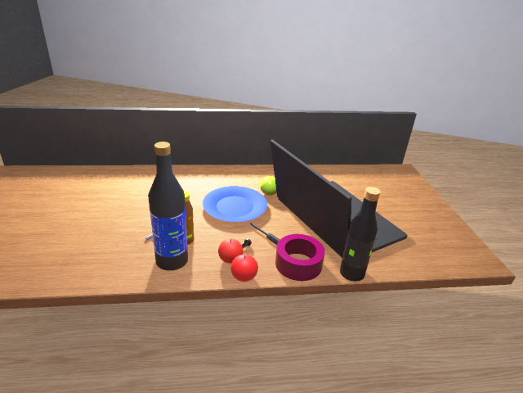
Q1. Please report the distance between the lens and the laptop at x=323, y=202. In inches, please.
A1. 37

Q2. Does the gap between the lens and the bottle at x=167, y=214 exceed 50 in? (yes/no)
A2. no

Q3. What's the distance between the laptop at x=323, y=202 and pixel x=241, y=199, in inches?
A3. 12

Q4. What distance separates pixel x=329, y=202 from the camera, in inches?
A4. 36

